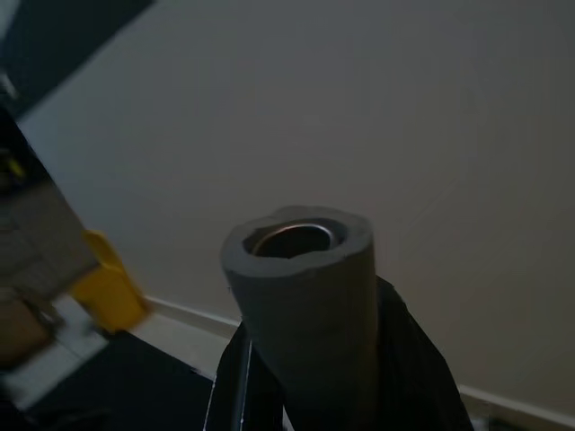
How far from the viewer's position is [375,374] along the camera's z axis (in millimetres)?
68

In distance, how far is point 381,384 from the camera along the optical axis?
0.07 m

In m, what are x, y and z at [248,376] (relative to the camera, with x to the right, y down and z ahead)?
(-0.007, 0.029, 0.063)

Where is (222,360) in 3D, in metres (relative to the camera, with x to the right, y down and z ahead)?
(-0.013, 0.029, 0.071)

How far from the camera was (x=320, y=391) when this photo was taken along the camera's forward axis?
67mm

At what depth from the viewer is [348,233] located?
67 millimetres

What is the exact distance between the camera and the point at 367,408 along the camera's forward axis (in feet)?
0.22

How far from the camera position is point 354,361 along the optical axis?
0.07 meters

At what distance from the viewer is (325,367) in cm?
6.5

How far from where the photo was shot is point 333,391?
6.7 centimetres

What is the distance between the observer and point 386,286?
7.3cm
